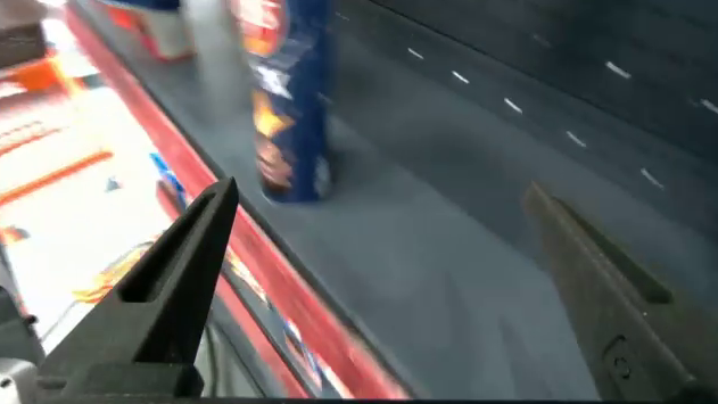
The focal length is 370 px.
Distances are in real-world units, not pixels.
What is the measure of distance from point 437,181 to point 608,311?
11.32 inches

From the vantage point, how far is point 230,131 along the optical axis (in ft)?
1.278

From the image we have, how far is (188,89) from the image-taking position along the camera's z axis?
43.5 cm

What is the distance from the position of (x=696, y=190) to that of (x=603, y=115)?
0.097 metres

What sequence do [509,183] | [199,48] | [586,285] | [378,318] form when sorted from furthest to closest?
[199,48] > [509,183] > [378,318] > [586,285]

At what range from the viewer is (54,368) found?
0.063 meters

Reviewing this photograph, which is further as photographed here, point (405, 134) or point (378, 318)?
point (405, 134)

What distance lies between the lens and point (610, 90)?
1.100ft

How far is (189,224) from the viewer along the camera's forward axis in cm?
9.9

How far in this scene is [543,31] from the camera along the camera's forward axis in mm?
355

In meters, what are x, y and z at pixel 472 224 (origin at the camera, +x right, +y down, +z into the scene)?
(0.101, 0.020, 0.335)

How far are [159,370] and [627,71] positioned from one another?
394 millimetres

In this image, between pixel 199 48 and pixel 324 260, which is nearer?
pixel 324 260

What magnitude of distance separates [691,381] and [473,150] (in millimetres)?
355

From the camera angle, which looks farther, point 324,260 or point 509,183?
point 509,183

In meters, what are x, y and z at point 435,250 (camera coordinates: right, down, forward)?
(0.063, 0.041, 0.313)

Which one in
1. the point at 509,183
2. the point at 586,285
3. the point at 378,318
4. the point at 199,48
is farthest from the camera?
the point at 199,48

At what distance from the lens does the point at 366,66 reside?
50.4cm

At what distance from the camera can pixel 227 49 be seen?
1.655ft

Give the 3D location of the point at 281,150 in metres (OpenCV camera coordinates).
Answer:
(-0.059, -0.039, 0.282)

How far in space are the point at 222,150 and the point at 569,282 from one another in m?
0.338

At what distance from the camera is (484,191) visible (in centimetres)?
36.3

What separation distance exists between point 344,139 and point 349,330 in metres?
0.208
